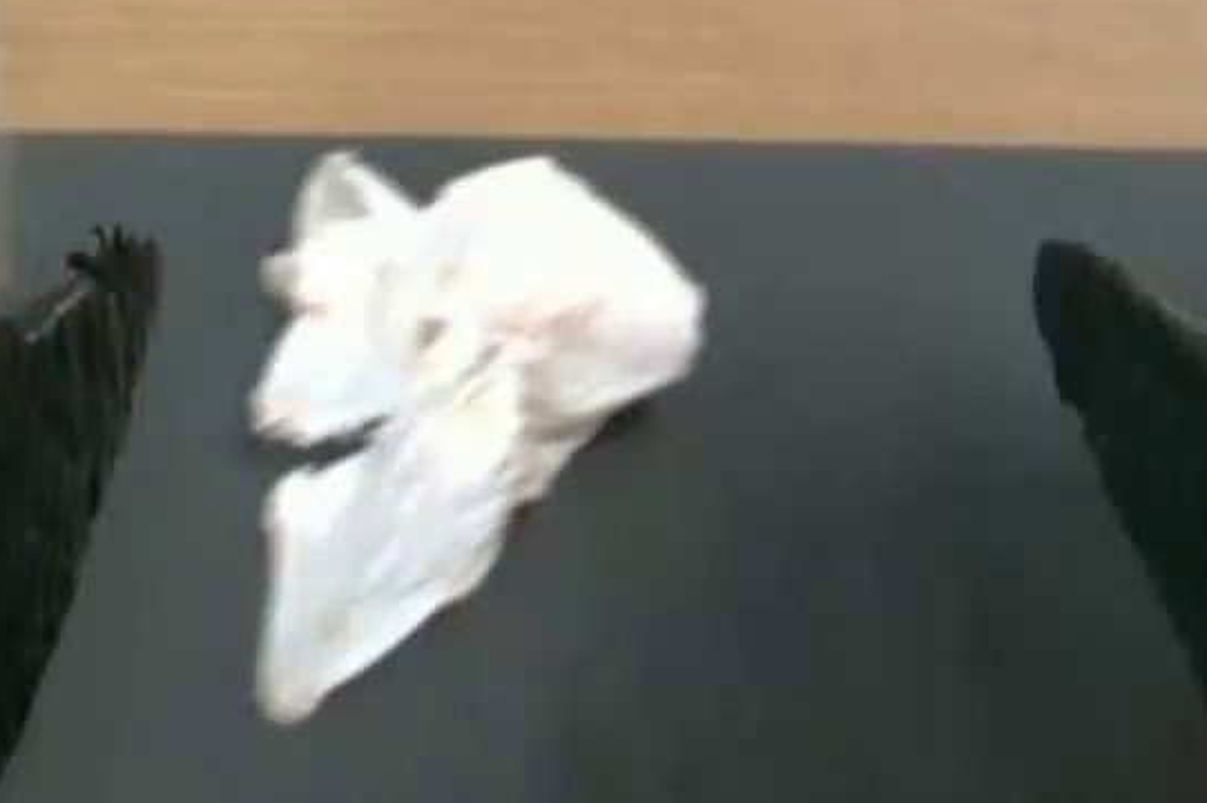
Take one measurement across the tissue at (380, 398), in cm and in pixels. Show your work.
Physical size ≈ 7.6 cm
Endpoints: (263, 283), (509, 524)
Size in the image = √((509 - 263)² + (524 - 283)²) = 344 px
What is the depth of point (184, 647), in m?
0.20
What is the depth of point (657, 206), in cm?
28.7
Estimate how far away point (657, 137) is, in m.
0.31
